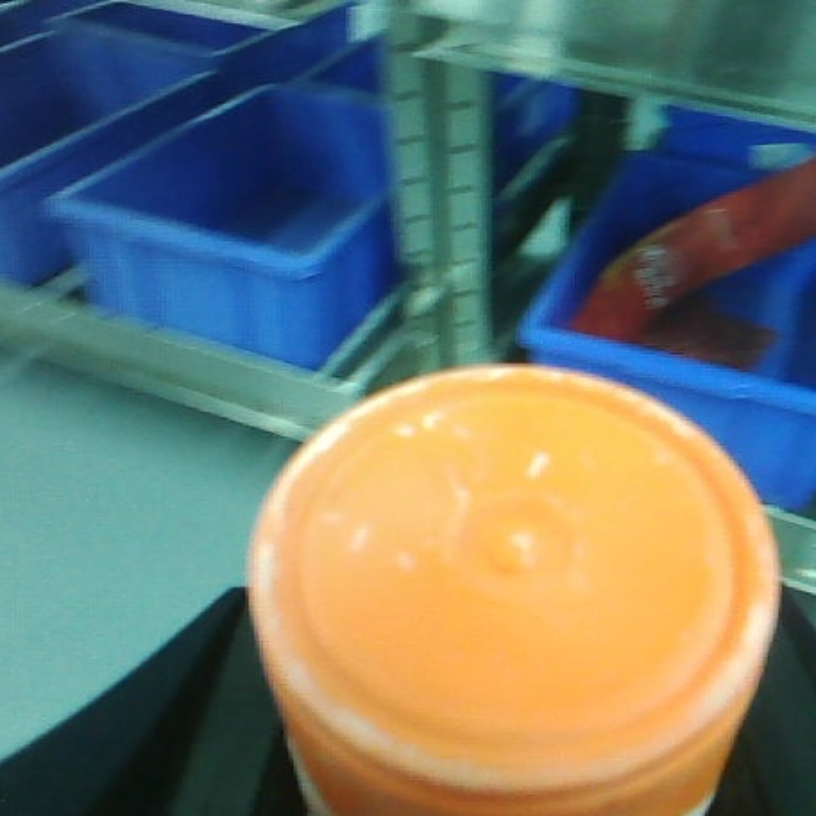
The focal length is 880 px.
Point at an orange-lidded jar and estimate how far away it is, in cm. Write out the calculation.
Pixel: (514, 557)
Endpoints: (251, 612), (777, 612)
Span in the image = 777 - 251 = 526 px
Actual span ~ 5.1 cm
Distance = focal length * actual span / span in the image = 880 * 5.1 / 526 = 8.5 cm
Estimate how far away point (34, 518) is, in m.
1.20
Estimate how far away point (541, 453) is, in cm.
9.7
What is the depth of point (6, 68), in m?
1.45
